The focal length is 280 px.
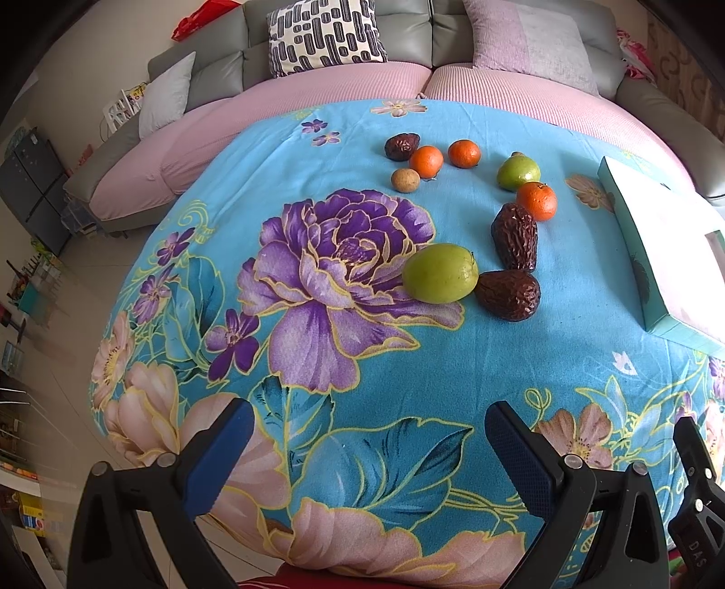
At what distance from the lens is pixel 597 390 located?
0.438 feet

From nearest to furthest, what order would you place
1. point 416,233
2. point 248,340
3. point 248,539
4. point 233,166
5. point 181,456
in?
point 181,456
point 248,539
point 248,340
point 416,233
point 233,166

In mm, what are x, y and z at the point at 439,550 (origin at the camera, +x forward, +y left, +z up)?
(108, -39, -124)

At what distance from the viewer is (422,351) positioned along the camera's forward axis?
0.555 ft

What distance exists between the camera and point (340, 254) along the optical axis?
0.21 meters

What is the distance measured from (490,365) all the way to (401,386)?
56 millimetres

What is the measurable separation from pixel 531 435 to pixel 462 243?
161 millimetres

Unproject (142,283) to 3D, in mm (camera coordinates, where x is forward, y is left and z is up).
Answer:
(238, 257, 41)

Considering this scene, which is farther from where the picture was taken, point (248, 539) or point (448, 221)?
point (448, 221)

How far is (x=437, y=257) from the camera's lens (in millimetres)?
165

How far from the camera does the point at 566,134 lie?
0.928ft

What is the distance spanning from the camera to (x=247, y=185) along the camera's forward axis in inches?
11.35

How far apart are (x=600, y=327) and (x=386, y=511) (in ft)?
0.63

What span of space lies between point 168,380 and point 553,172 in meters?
0.45

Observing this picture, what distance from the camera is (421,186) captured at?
24.7cm

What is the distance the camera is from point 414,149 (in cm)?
26.5

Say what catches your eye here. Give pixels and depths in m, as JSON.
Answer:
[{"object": "blue flowered cloth", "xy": [316, 150], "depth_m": 0.307}, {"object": "green fruit", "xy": [439, 272], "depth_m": 0.164}, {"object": "orange", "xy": [536, 200], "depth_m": 0.190}, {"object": "dark wrinkled fruit", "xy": [509, 295], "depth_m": 0.157}, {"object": "small dark fruit", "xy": [401, 146], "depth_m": 0.257}, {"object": "small brown round fruit", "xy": [405, 179], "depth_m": 0.230}]

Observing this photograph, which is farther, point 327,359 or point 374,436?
point 327,359
